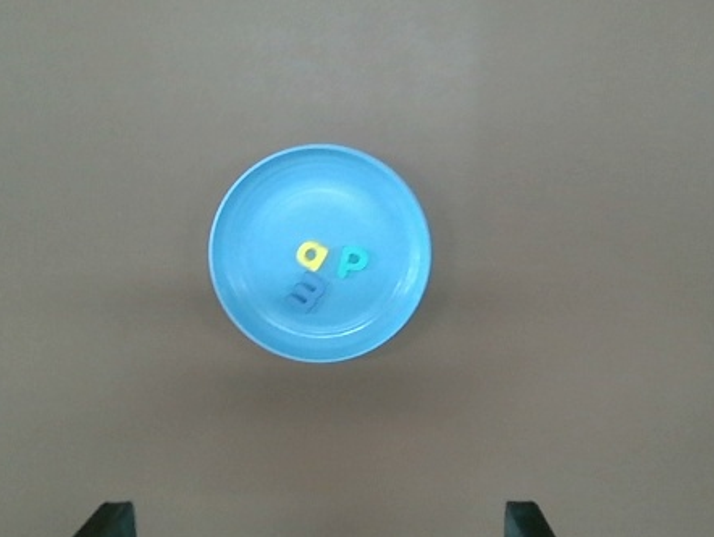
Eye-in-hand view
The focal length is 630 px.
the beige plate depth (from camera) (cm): no beige plate in view
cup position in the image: cup not visible
